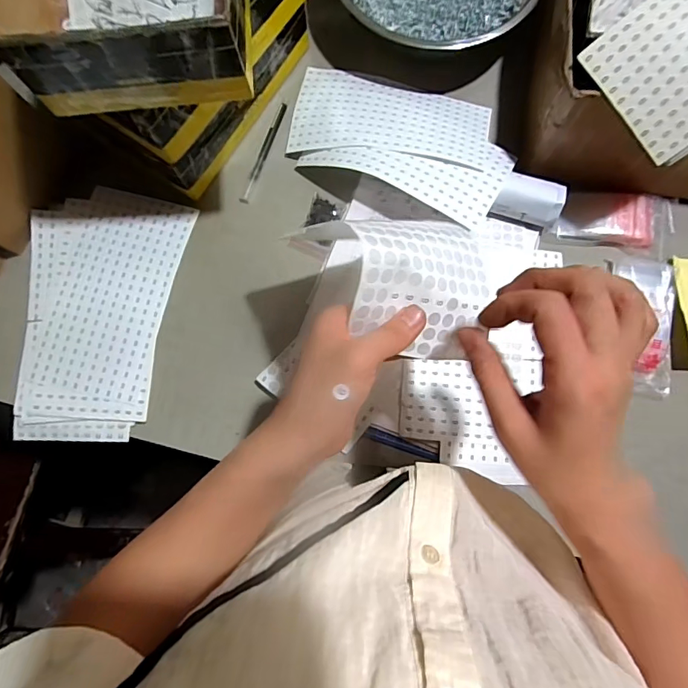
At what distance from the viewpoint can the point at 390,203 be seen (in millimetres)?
518

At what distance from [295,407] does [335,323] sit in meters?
0.060

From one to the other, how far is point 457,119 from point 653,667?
1.714 ft

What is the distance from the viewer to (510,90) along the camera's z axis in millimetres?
549

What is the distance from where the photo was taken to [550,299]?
0.247 meters

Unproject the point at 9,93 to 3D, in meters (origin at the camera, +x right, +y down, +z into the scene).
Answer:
(-0.309, -0.232, 0.424)

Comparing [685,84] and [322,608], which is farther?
[685,84]

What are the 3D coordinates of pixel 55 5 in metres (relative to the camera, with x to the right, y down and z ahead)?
(-0.246, -0.289, 0.391)

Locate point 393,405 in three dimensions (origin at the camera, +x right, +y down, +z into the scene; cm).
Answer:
(5.2, 6.5, 48.3)

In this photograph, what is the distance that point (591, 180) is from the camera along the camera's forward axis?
52.3 cm

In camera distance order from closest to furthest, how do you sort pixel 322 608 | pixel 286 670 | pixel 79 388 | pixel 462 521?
1. pixel 286 670
2. pixel 322 608
3. pixel 462 521
4. pixel 79 388

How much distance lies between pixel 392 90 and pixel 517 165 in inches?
6.77

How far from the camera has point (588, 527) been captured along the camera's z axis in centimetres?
25.9

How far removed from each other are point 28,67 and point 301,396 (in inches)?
12.23

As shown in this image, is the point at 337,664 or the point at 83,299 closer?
the point at 337,664

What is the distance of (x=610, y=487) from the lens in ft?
0.845

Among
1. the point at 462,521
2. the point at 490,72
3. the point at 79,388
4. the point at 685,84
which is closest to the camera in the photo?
the point at 462,521

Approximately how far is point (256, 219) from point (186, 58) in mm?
206

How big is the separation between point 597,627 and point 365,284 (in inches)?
10.57

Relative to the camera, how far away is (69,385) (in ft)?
1.599

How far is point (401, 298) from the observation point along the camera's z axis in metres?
0.310

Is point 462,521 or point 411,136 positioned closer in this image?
point 462,521

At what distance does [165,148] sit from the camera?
441mm
